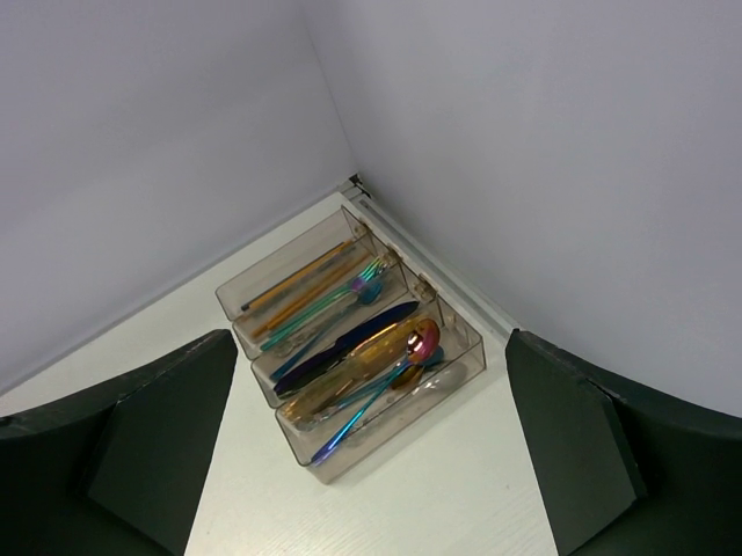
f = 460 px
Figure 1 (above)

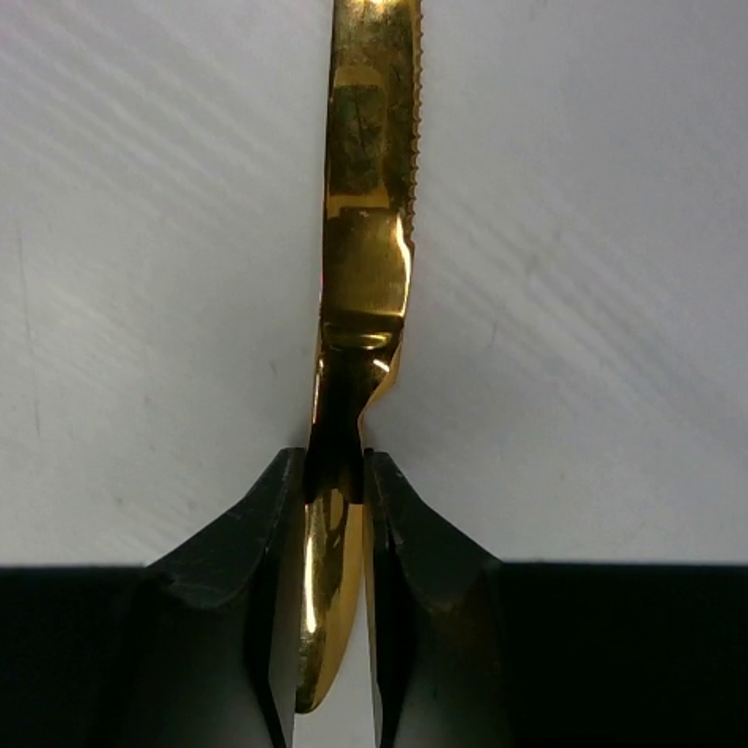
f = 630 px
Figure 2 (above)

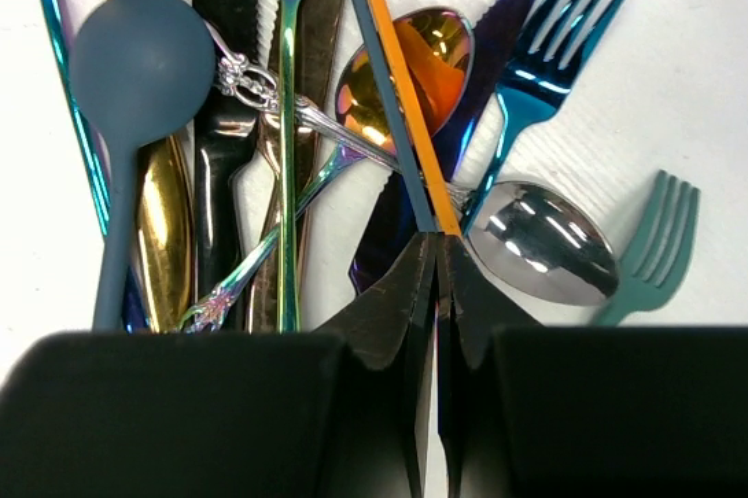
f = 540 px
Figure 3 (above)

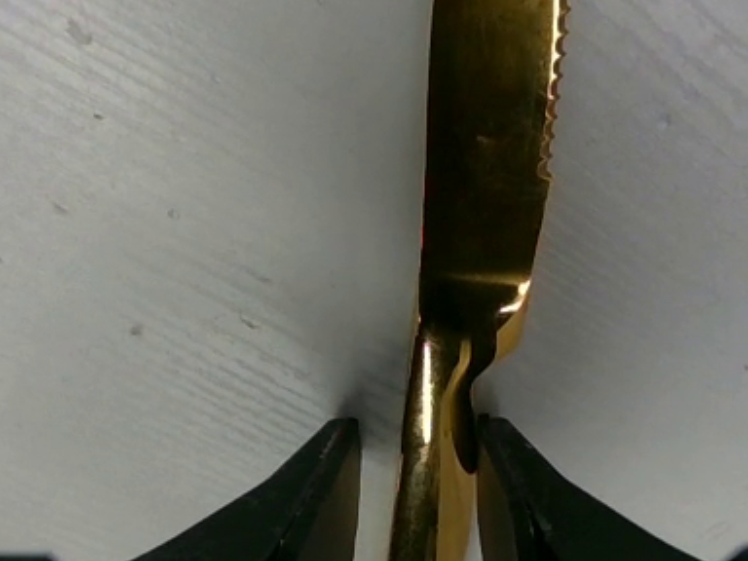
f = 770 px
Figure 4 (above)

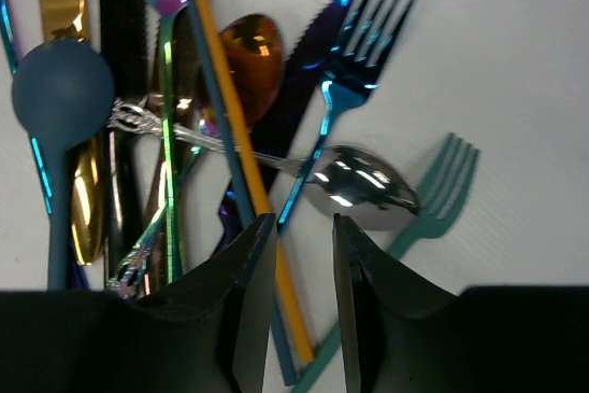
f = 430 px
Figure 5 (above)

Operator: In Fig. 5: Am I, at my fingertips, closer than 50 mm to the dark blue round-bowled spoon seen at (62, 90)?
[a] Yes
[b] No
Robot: b
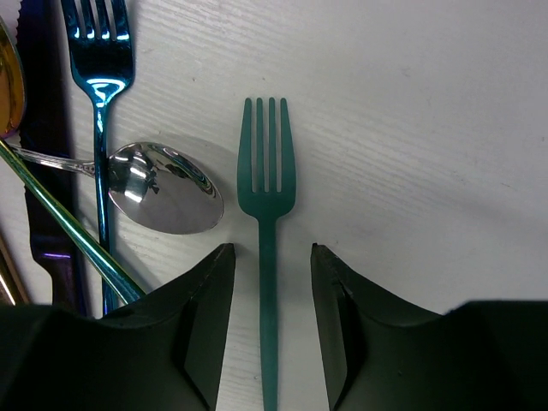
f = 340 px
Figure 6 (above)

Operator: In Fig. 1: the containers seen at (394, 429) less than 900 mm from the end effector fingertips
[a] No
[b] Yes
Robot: b
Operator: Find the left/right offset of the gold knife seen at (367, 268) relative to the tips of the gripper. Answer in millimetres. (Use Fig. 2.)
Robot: Right 7 mm.
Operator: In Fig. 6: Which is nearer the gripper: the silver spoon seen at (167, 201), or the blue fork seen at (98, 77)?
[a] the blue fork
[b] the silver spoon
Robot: b
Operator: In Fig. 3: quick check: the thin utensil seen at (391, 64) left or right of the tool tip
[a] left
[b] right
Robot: a
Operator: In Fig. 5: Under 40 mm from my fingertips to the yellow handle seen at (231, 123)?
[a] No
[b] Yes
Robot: a
